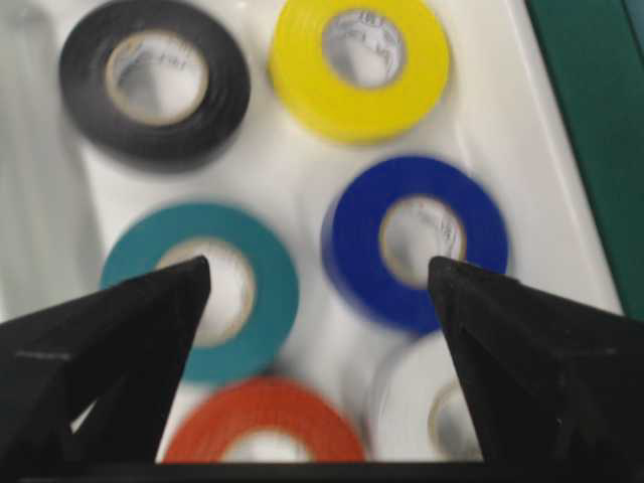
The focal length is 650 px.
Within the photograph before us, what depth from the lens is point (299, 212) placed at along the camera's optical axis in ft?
0.88

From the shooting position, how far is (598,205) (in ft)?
0.99

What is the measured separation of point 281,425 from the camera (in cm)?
23.3

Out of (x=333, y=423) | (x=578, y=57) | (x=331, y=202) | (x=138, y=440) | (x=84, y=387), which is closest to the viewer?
(x=84, y=387)

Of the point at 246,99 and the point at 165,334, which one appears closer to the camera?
the point at 165,334

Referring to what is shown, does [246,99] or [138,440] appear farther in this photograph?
[246,99]

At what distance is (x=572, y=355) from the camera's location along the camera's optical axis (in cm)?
8.8

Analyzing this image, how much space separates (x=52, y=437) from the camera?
0.08 meters

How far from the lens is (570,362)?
86mm

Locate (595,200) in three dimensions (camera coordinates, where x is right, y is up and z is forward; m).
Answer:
(0.128, 0.023, 0.301)

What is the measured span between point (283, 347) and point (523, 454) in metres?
0.15

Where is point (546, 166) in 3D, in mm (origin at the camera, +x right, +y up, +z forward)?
(91, 34, 259)

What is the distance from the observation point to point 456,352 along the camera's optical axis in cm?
13.5

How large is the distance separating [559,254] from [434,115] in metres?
0.08

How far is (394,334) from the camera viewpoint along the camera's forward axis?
267 mm

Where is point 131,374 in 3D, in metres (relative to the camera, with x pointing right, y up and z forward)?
(-0.036, -0.024, 0.126)

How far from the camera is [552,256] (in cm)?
25.9

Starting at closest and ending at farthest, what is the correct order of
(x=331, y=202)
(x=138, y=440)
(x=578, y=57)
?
(x=138, y=440)
(x=331, y=202)
(x=578, y=57)

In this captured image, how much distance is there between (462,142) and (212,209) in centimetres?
11.5

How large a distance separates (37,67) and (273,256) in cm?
11.9

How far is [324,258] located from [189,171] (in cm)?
6.3

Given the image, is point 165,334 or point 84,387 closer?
point 84,387

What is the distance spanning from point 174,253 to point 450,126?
0.436 ft
